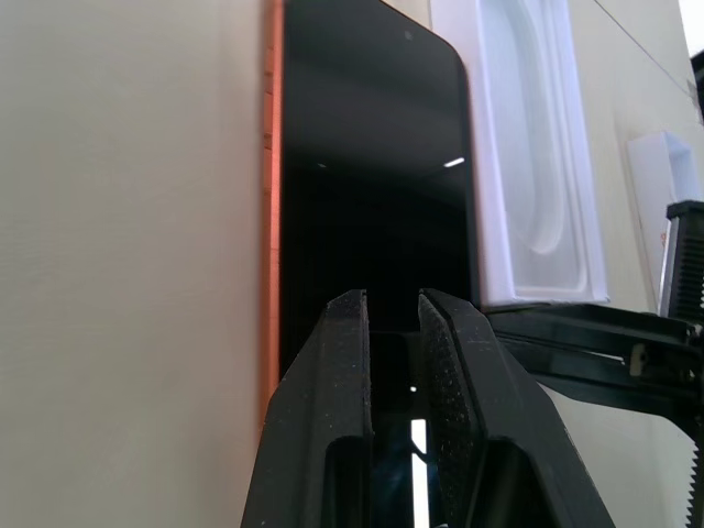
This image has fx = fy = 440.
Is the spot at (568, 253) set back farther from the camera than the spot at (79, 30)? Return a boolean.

True

